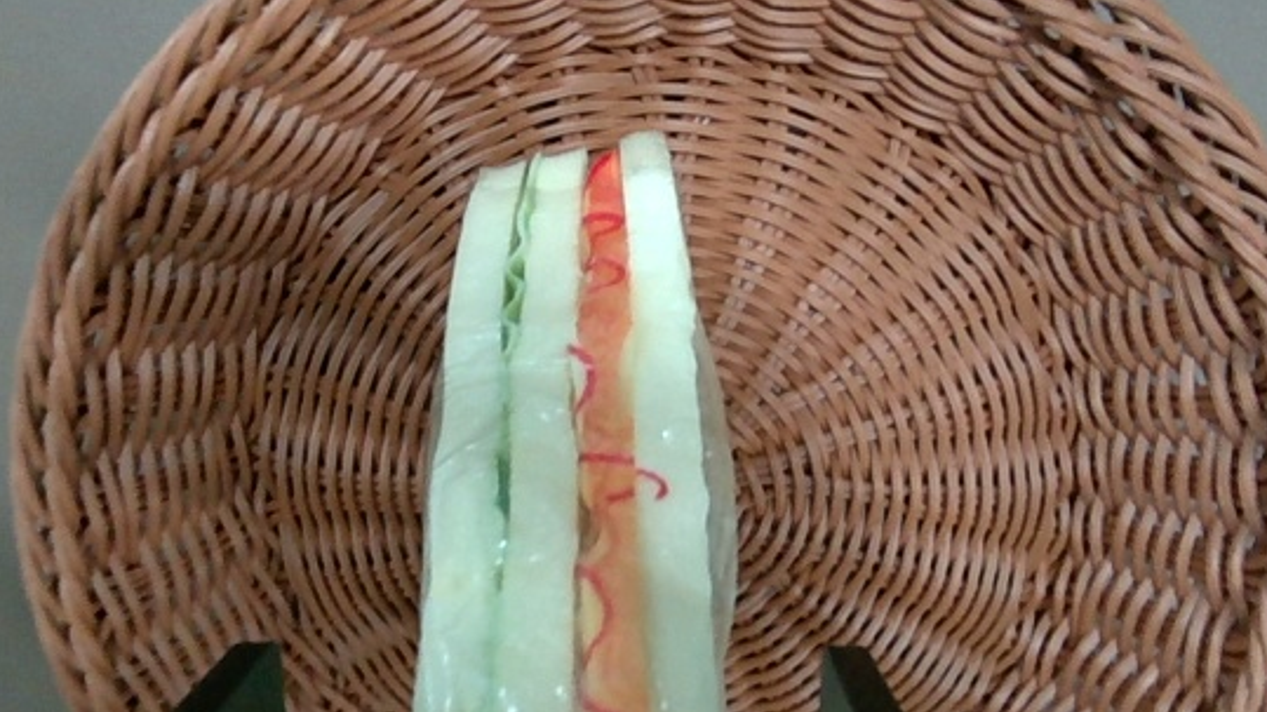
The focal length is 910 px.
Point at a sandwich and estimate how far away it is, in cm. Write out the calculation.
Position in the image: (567, 543)
Endpoints: (426, 519), (734, 535)
Size in pixels = √((734 - 426)² + (535 - 519)²) = 308 px
Physical size ≈ 5.5 cm
Distance = focal length × physical size / size in pixels = 910 × 5.5 / 308 = 16.2 cm
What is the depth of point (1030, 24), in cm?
18.4
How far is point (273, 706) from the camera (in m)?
0.146
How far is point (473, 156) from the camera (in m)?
0.226
